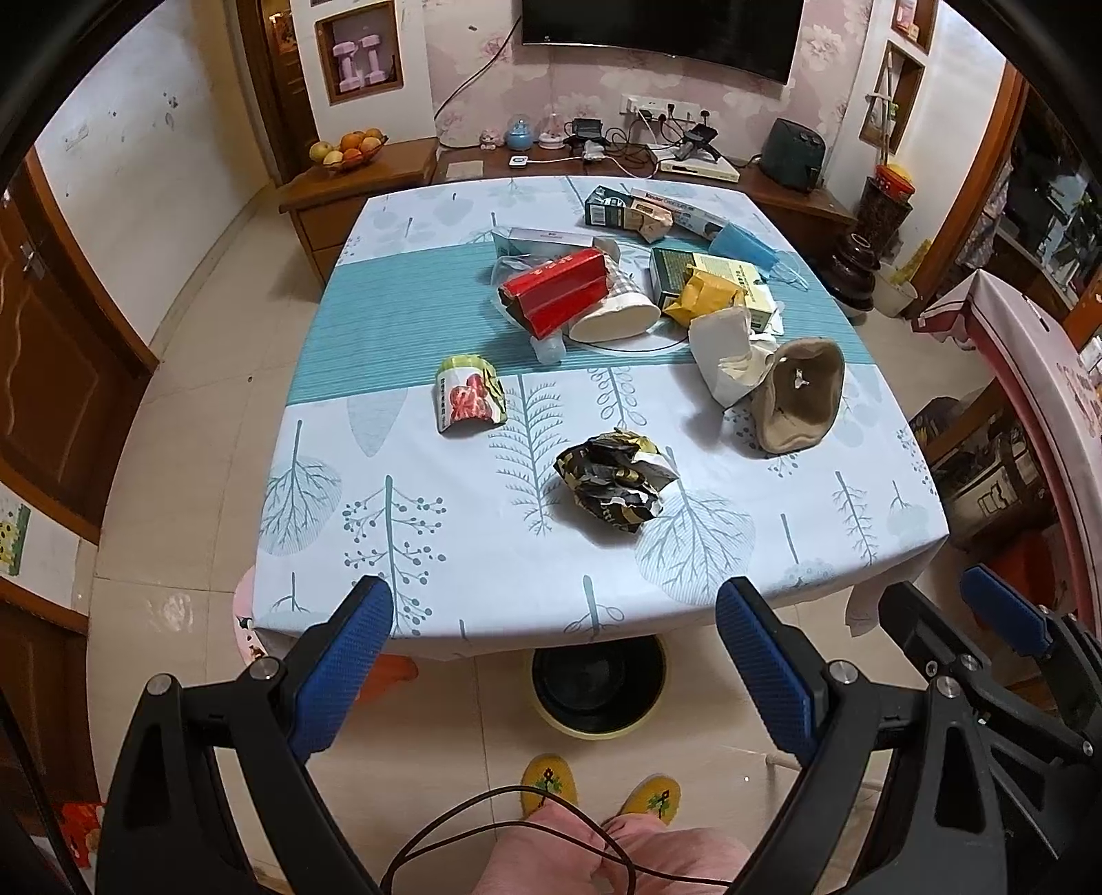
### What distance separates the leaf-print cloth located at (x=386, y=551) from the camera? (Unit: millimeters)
288mm

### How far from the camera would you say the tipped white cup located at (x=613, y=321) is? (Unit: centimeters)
36.4cm

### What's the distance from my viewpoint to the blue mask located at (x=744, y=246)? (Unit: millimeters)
427mm

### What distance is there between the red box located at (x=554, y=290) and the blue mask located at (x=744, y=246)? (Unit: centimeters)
28.4cm

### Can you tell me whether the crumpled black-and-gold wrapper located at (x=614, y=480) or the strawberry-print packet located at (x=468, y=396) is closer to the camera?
the crumpled black-and-gold wrapper

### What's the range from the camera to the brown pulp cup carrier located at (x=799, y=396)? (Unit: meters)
0.340m

